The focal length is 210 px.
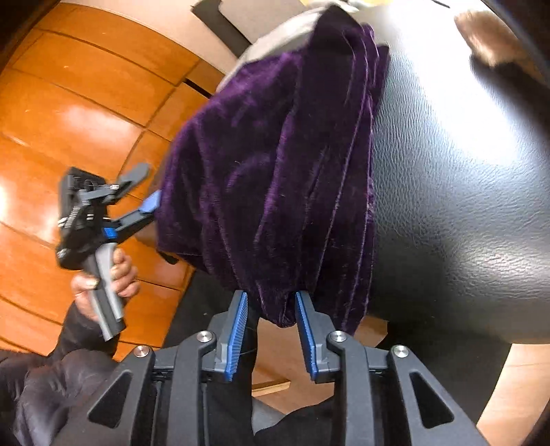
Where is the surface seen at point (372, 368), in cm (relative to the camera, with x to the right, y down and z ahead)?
(3.8, 4.8, 6.2)

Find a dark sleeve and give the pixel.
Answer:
[52,377]

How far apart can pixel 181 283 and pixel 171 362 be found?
1.155 meters

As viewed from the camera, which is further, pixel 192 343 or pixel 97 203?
pixel 97 203

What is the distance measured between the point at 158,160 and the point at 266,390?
1.147m

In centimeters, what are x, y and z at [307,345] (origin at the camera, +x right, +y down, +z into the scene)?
(1.5, 4.3, 7.9)

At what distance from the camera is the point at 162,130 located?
38.11 inches

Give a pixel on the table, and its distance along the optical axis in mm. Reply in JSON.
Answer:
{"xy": [447, 172], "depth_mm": 86}

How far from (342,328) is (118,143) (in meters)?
1.222

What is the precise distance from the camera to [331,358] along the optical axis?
6.8 centimetres

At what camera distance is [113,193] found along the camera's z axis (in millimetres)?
166

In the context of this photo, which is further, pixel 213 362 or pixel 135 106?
pixel 135 106

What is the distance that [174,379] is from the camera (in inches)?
2.09

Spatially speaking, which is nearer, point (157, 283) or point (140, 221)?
point (140, 221)

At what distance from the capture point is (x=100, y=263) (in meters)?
0.197

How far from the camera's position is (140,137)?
0.895m

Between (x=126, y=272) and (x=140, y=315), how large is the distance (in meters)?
0.948

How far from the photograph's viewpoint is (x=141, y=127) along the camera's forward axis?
88.9cm

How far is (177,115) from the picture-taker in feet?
3.309

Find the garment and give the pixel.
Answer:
(268,165)
